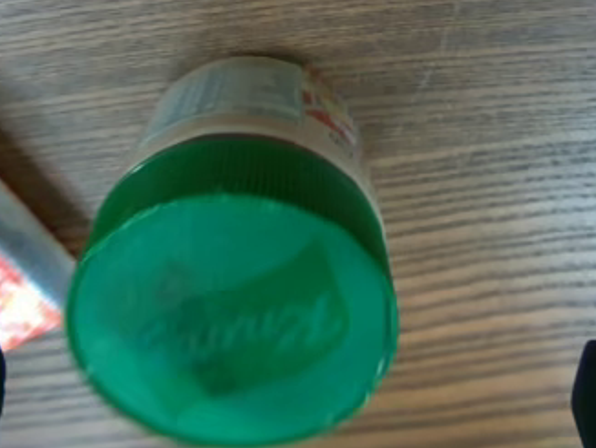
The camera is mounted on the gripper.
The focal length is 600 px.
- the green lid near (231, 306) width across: 6.0 cm
